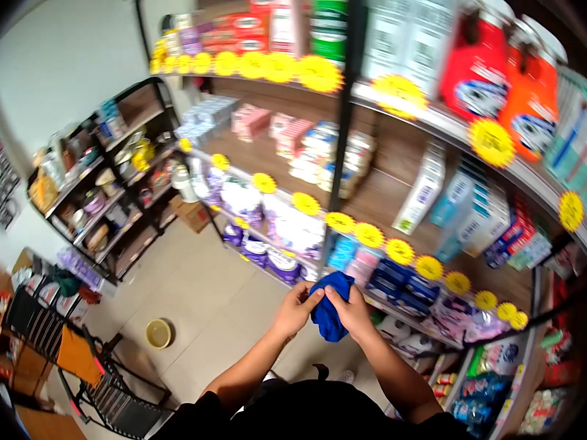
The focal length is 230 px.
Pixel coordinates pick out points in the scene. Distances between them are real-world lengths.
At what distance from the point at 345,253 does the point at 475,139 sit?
760mm

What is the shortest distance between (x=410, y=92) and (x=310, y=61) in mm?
197

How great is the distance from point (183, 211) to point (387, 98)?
1.931m

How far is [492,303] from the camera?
47.9cm

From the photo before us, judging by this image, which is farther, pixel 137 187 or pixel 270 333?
pixel 137 187

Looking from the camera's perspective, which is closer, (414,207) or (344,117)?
(344,117)

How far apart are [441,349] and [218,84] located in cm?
201.7

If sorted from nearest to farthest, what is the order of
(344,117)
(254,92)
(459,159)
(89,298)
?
(344,117), (459,159), (254,92), (89,298)

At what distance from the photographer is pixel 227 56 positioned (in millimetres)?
460

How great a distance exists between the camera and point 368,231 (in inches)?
25.41

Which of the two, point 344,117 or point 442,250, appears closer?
point 344,117

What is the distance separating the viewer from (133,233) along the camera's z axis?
67.16 inches

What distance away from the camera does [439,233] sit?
2.229 feet

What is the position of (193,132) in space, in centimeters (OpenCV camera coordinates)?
(-47.7, -41.7, 93.6)

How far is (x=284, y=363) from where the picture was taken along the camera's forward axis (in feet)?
4.323

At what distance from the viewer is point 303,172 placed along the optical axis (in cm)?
74.5

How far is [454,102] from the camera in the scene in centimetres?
26.5

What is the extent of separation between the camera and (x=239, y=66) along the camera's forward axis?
0.462m

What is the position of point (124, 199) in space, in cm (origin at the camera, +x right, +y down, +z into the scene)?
(-140.5, -16.3, 148.2)

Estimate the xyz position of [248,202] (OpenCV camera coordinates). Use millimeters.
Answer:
(-224, -89, 1105)

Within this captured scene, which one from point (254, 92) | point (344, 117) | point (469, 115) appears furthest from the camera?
point (254, 92)

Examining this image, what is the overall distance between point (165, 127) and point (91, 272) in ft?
4.660

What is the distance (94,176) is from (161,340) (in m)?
1.350
